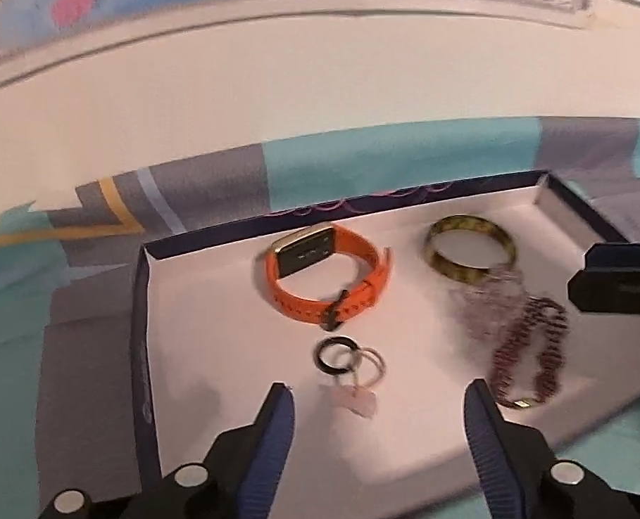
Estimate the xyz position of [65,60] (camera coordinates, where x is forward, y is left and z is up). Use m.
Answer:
(0.237, 0.178, 0.136)

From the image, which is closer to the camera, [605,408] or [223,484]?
[223,484]

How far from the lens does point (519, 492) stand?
0.067 meters

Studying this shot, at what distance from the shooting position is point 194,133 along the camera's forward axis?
29.8 cm

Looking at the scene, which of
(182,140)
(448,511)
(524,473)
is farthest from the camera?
(182,140)

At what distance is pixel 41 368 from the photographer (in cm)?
21.2

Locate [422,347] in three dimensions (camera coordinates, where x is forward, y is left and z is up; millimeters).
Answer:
(216, -53, -45)

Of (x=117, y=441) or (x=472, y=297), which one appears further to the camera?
(x=472, y=297)

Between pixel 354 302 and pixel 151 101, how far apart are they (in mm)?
199

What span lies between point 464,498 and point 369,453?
1.80 inches

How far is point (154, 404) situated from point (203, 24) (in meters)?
0.235

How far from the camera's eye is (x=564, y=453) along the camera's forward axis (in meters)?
0.163

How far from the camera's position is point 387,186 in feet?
1.124

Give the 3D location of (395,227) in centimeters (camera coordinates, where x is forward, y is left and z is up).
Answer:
(28.7, -5.0, 2.2)

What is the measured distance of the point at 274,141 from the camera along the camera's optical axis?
1.031 feet

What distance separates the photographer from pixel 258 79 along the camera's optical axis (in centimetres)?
28.8

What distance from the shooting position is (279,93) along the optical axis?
11.73 inches

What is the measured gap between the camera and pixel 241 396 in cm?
19.8

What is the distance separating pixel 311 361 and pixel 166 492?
0.475 ft

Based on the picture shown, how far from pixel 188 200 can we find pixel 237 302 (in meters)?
0.101

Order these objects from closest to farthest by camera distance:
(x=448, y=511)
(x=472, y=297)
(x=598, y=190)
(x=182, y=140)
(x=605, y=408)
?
(x=448, y=511) → (x=605, y=408) → (x=472, y=297) → (x=182, y=140) → (x=598, y=190)

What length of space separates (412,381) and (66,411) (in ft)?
0.602

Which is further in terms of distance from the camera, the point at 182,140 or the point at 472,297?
the point at 182,140
